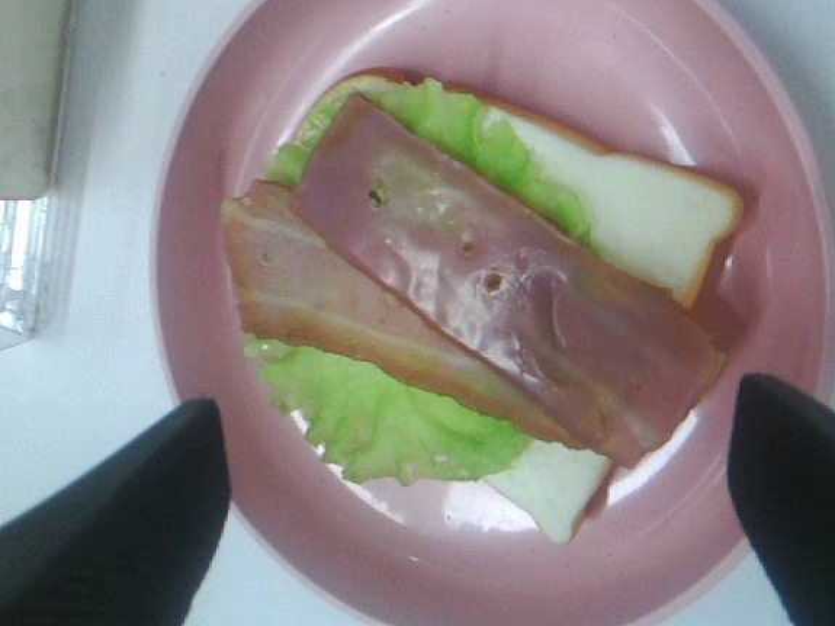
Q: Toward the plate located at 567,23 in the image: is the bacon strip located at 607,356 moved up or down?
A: up
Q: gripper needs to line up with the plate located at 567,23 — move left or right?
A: right
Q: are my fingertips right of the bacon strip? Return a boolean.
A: false
